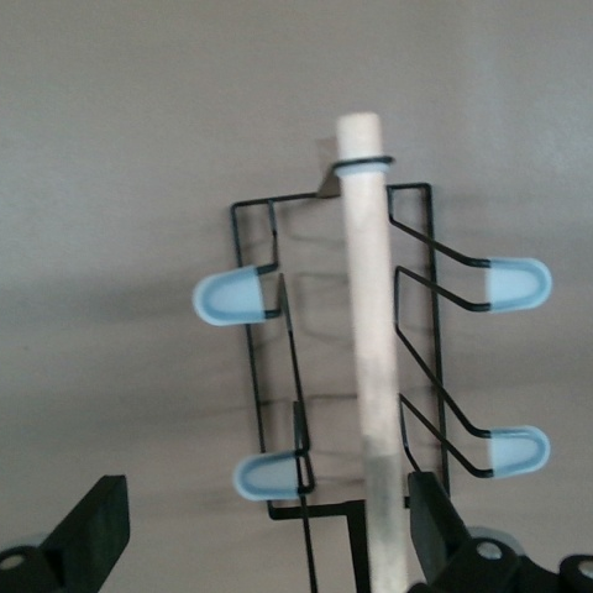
Input: Sideways distance, fingertips to the handle near column 371, row 346, in metres? Use a full sentence.
Output: To be in line with the handle near column 371, row 346, the fingertips should slide 0.033 metres right.
Input: In the wrist camera, up or down from the end effector centerline, how far is the handle near column 371, row 346, in metres? Use a full sentence.
Output: On the wrist cam picture, the handle near column 371, row 346 is away from where the fingers aim, vertically, by 0.049 metres up.
